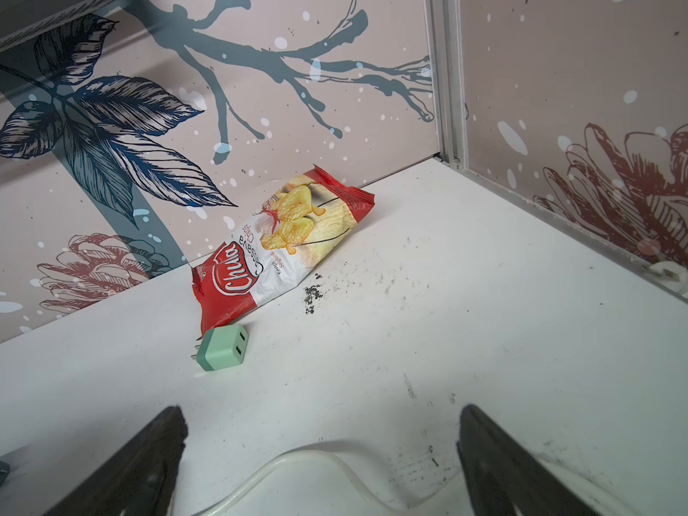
> The surface at <611, 393> is how far from the camera (centimetres)?
21.4
> Relative to the camera, is the surface at <645, 183> farther off than the surface at <133, 178>?
No.
> Judging from the image, how far is the surface at <133, 178> from the surface at <611, 393> (centimetres)?
65.6
> I'd like to know the distance between the surface at <645, 183> and the surface at <281, 359>. [centimetres]
39.0
> how much further back is the surface at <0, 145> compared to the surface at <281, 359>
[centimetres]
10.2
> Pick the farther one: the surface at <591, 16> or the surface at <441, 206>.
surface at <441, 206>
